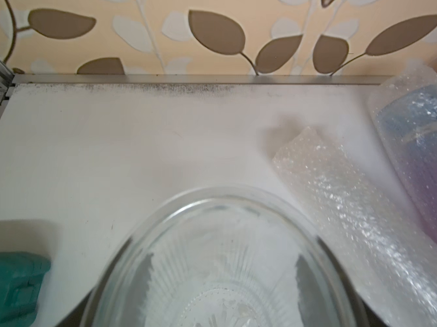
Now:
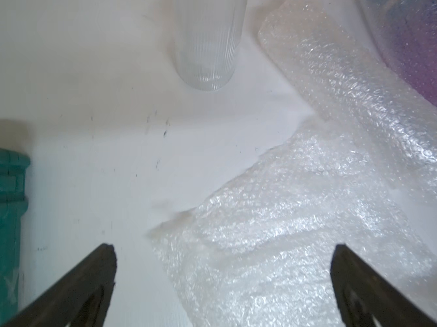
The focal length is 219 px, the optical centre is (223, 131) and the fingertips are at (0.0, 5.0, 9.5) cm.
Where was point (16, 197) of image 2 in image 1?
[28, 309]
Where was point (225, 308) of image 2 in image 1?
out of view
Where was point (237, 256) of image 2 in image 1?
out of view
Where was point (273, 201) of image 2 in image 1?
out of view
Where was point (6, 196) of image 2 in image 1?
[19, 309]
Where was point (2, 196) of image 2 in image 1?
[16, 309]
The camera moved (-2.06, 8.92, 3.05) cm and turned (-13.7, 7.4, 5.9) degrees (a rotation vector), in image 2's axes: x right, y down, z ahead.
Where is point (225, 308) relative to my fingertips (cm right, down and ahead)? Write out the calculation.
In image 1: out of view, so can't triangulate
Depth ≈ 25.5 cm
Right of the camera ≈ 0.2 cm
Down from the camera ≈ 19.4 cm
From the fingertips = (right, down, depth) - fingertips = (0.2, 19.4, 25.5) - (0.0, 5.0, 9.5) = (0.2, 14.4, 16.0) cm
Would the fingertips close on that exact spot? no
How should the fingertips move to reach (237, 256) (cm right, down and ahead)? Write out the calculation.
In image 1: out of view, so can't triangulate
Depth ≈ 26.9 cm
Right of the camera ≈ 1.7 cm
Down from the camera ≈ 14.4 cm
From the fingertips = (right, down, depth) - fingertips = (1.7, 14.4, 26.9) - (0.0, 5.0, 9.5) = (1.7, 9.4, 17.4) cm
Would the fingertips close on that exact spot? no
